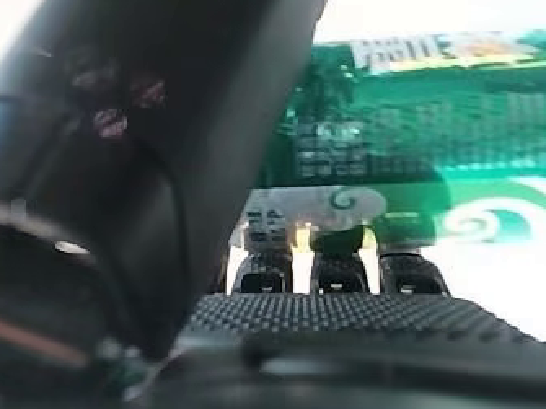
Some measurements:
### Report the depth value at the point at 414,101. Use centimeters. Round it. Just the number.
11

### In this picture, how far from the camera is the point at 545,145 (centimeters)? Round it. Just the number.
11

### Can you estimate how far the point at 343,54 is from the point at 455,52 (centimeters)? Round it. Just the number.
3

### Distance of the point at 295,126 from camera < 20 centimetres? Answer yes or no.
Yes

### Is the point at 478,155 less than 5 centimetres away from where the picture was taken? Answer yes or no.
No

### Give me the direct distance from the point at 545,145 to the point at 356,241. Use centimeters. Round it. Just the number.
5

